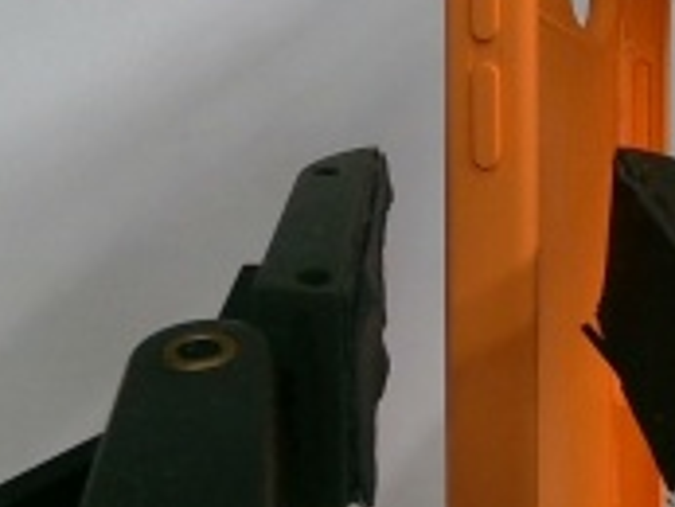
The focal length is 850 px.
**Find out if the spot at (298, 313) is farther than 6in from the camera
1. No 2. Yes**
1

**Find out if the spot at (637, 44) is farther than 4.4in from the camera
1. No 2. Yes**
2

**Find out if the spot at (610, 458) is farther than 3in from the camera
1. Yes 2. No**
1

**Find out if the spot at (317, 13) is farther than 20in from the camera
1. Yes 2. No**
2

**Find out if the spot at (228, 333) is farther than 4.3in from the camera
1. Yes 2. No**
2

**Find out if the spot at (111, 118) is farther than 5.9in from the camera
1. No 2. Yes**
2

